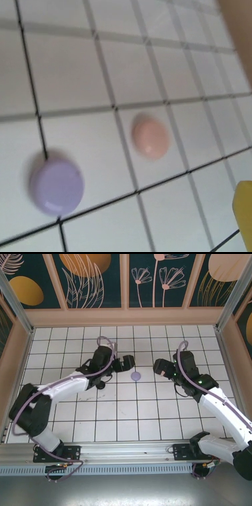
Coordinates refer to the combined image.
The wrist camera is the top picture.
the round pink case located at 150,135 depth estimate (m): 0.31
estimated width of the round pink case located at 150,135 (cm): 5
